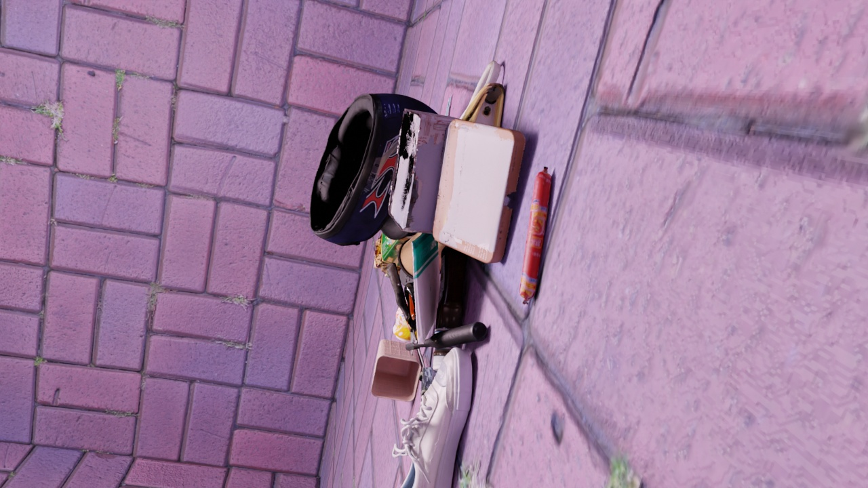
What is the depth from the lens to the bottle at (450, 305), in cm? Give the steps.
Opposite edges: (449, 247), (439, 361)
Actual span parallel to the image plane ≈ 18.2 cm
Span in pixels = √((449 − 439)² + (361 − 247)²) = 114 px
Focal length ≈ 620 px
Distance = focal length × actual span / span in pixels = 620 × 18.2 / 114 = 99.0 cm
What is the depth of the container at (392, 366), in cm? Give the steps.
Opposite edges: (401, 341), (392, 399)
Actual span parallel to the image plane ≈ 12.0 cm
Span in pixels = √((401 − 392)² + (399 − 341)²) = 59 px
Distance = focal length × actual span / span in pixels = 620 × 12.0 / 59 = 126.1 cm
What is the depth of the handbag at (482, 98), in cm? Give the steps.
Opposite edges: (494, 60), (481, 124)
Actual span parallel to the image plane ≈ 10.9 cm
Span in pixels = √((494 − 481)² + (124 − 60)²) = 65 px
Distance = focal length × actual span / span in pixels = 620 × 10.9 / 65 = 104.0 cm
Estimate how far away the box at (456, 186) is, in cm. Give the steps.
Opposite edges: (468, 120), (444, 245)
Actual span parallel to the image plane ≈ 18.2 cm
Span in pixels = √((468 − 444)² + (245 − 120)²) = 127 px
Distance = focal length × actual span / span in pixels = 620 × 18.2 / 127 = 88.9 cm
